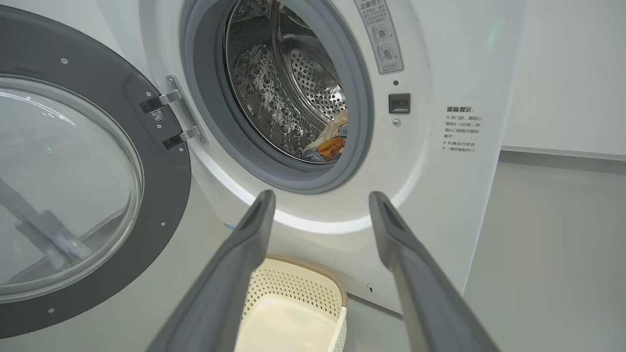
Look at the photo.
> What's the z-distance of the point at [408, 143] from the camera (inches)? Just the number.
10.2
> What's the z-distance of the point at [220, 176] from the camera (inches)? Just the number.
19.5
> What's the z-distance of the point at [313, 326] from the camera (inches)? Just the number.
19.8
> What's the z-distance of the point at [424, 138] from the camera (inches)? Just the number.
9.4
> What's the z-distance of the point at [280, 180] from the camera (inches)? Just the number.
16.7
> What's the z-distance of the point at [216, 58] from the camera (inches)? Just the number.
15.6
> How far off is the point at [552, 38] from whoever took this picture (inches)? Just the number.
21.3
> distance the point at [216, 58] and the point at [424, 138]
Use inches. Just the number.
13.6
